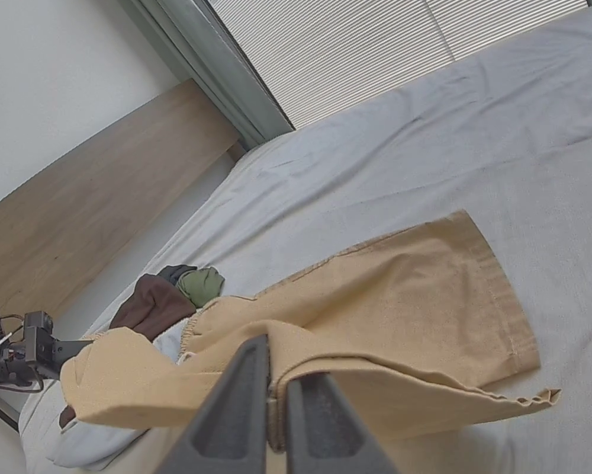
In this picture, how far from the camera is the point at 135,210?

1036mm

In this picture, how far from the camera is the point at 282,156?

1086mm

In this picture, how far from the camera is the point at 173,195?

1156mm

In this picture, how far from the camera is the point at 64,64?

905mm

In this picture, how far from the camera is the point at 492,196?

384mm

